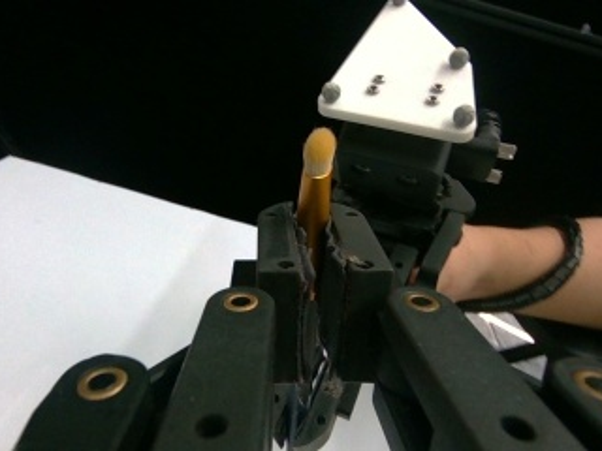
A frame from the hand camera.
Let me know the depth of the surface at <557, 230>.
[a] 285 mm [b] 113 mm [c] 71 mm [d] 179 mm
a
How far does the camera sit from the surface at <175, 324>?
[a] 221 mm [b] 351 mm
b
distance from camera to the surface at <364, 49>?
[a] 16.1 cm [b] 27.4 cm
a
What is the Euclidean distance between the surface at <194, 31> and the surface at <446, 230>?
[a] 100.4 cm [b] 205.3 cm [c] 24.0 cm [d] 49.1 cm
a
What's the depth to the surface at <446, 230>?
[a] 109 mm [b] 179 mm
b
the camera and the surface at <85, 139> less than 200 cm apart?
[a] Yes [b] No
a
